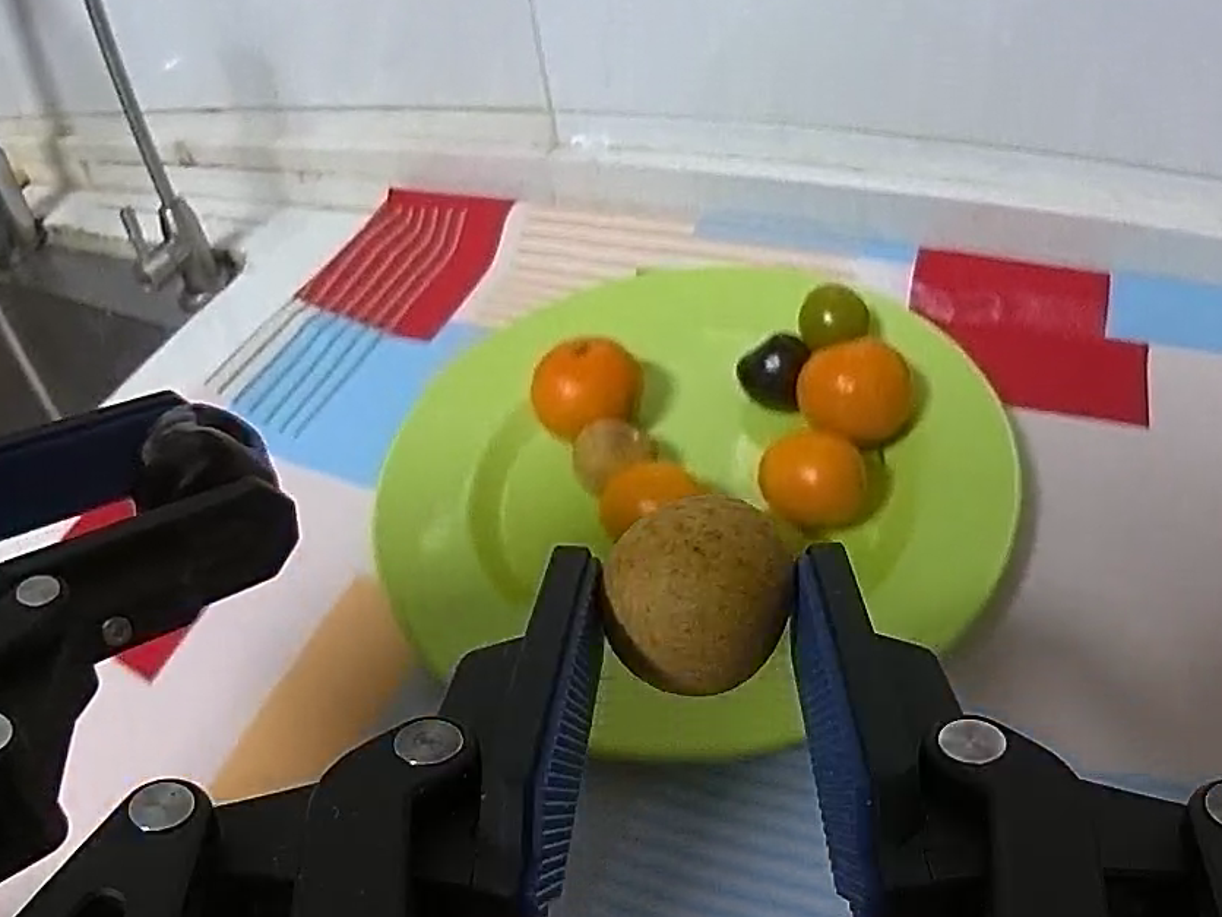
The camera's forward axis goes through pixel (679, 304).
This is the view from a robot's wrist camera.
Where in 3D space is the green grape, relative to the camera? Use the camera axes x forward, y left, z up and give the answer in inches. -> [12.9, -2.0, 0.2]
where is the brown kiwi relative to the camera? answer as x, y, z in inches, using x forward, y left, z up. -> [4.1, 0.0, -1.3]
